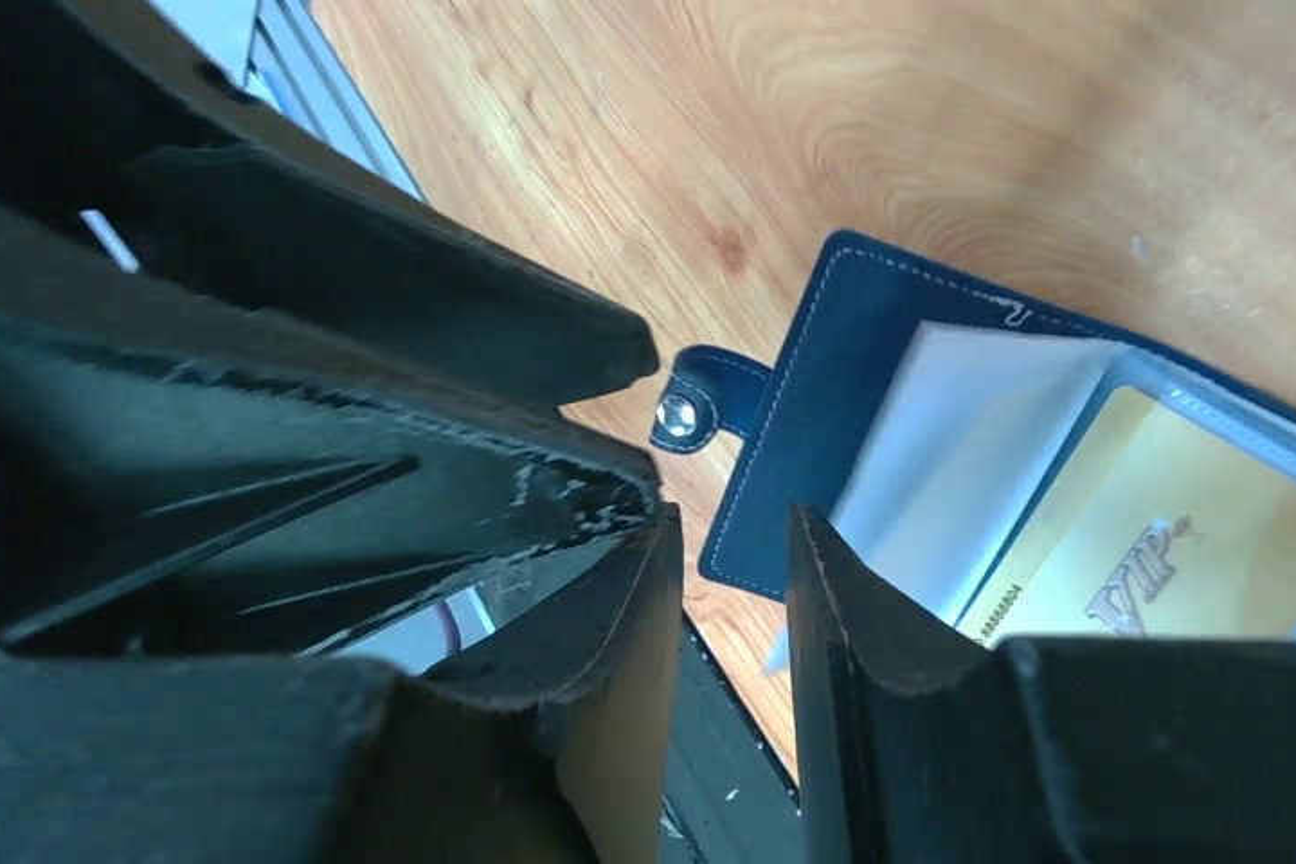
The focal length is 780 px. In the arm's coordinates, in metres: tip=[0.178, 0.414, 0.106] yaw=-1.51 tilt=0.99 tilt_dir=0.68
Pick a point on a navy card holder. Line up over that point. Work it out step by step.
Navy card holder: at (810, 409)
Spot straight below the gripper: (701, 521)
Error right in the image ≈ -0.006 m, ignoring height (the point only appears right of the landing spot because of the viewpoint)
Error up in the image ≈ 0.017 m
Image right, in the arm's axes = (cos(yaw), sin(yaw)) = (cos(-1.51), sin(-1.51)) = (0.061, -0.998)
Image up, in the arm's axes = (-sin(yaw), cos(yaw)) = (0.998, 0.061)
Move = error right × image right + error up × image up = -0.006 × (0.061, -0.998) + 0.017 × (0.998, 0.061) = (0.017, 0.007) m
New position = tip + move = (0.178, 0.414) + (0.017, 0.007) = (0.195, 0.421) m
Distance to move = √(0.017² + 0.007²) = 0.018 m
Lined up before the move (within 0.02 m)? 0.018 < 0.02, so yes
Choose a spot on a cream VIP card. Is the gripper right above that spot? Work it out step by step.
Cream VIP card: at (1230, 548)
Spot straight below the gripper: (701, 521)
Error right in the image ≈ 0.073 m
Error up in the image ≈ -0.013 m
Image right, in the arm's axes = (cos(yaw), sin(yaw)) = (cos(-1.51), sin(-1.51)) = (0.061, -0.998)
Image up, in the arm's axes = (-sin(yaw), cos(yaw)) = (0.998, 0.061)
Move = error right × image right + error up × image up = 0.073 × (0.061, -0.998) + (-0.013) × (0.998, 0.061) = (-0.009, -0.074) m
New position = tip + move = (0.178, 0.414) + (-0.009, -0.074) = (0.169, 0.340) m
Distance to move = √((-0.009)² + (-0.074)²) = 0.075 m
Lined up (within 0.02 m)? 0.075 ≥ 0.02, so no
